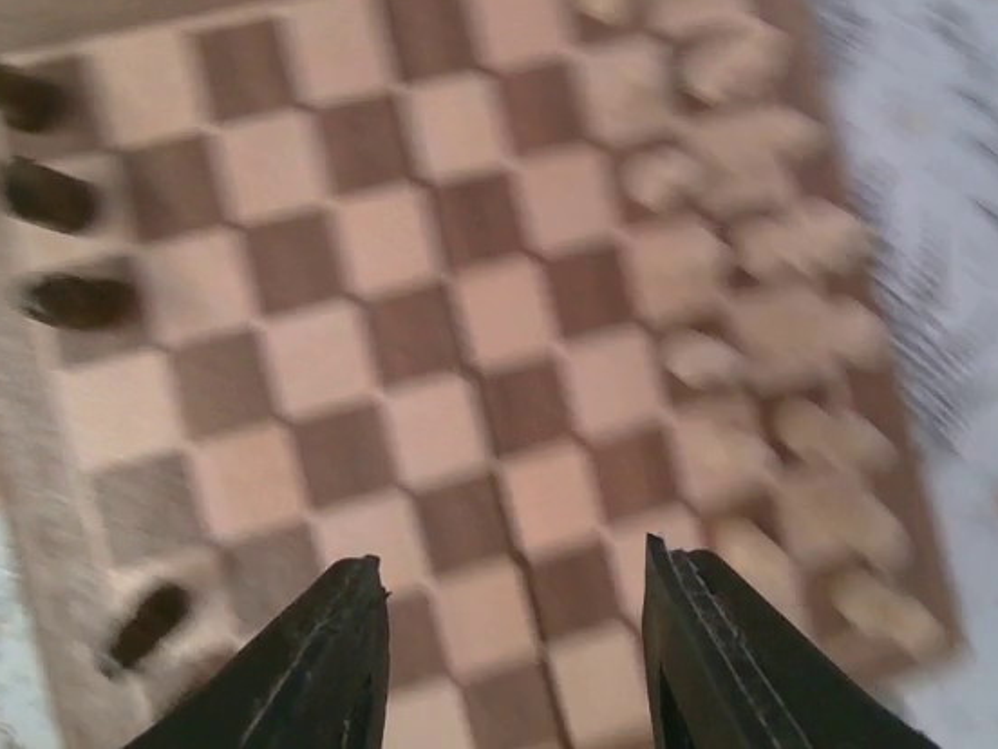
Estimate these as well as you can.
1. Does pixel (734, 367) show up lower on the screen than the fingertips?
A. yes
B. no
B
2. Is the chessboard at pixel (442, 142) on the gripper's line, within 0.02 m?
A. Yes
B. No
B
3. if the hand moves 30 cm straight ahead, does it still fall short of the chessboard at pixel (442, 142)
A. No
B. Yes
A
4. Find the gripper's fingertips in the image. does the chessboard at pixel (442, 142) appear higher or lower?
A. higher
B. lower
A
